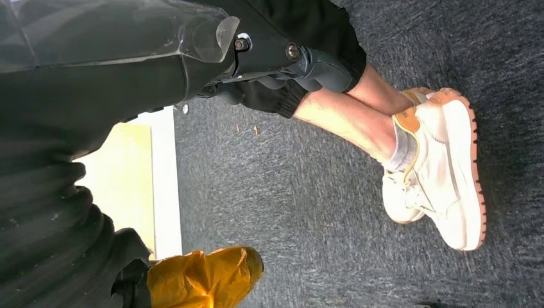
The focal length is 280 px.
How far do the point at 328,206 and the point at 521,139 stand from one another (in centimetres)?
42.1

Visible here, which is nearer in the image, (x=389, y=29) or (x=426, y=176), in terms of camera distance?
(x=426, y=176)

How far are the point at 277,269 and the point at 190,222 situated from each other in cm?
63.5

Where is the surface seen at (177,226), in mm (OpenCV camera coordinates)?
(-511, 369, 1461)

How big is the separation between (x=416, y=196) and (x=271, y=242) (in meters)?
0.555

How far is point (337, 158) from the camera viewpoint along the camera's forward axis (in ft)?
2.376

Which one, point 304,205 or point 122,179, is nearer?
point 304,205

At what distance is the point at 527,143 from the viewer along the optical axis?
45.2cm

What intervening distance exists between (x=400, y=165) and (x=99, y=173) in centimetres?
141.2

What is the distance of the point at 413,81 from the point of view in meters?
0.588

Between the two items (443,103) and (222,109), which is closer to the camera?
(443,103)

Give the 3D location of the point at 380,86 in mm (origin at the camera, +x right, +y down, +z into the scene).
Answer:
(177, -117, 459)

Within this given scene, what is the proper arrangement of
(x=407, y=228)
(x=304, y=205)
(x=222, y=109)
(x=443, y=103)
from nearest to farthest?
(x=443, y=103) → (x=407, y=228) → (x=304, y=205) → (x=222, y=109)

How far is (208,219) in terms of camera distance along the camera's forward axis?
1.221 m

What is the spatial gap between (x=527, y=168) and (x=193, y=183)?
121.2 centimetres

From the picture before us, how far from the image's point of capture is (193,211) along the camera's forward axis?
1333 millimetres

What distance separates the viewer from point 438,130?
41.4 centimetres

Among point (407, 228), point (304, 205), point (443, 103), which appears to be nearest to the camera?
point (443, 103)

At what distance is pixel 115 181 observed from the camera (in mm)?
1404

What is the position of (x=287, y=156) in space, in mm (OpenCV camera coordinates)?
(43, -1, 863)

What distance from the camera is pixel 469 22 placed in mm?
516

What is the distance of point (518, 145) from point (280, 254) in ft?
2.139

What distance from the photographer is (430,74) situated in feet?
1.851
